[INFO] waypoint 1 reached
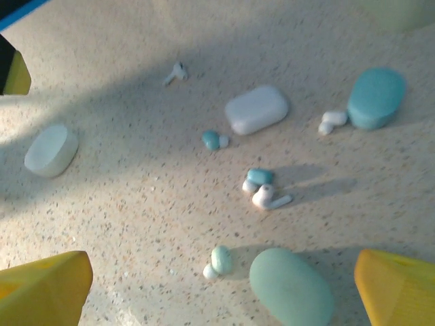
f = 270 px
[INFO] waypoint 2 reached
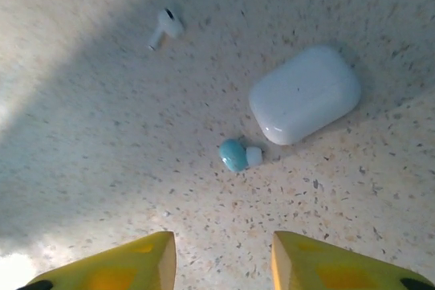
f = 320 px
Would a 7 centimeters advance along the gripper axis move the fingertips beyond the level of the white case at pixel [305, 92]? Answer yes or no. no
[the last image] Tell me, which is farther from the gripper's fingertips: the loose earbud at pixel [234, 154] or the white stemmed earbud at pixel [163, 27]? the white stemmed earbud
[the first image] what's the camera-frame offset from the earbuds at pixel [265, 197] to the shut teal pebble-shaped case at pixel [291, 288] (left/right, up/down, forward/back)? right: 1.1 centimeters; down: 5.6 centimeters; back: 4.2 centimeters
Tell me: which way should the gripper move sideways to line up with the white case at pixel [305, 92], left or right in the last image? right
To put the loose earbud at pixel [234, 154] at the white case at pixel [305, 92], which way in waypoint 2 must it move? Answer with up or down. up
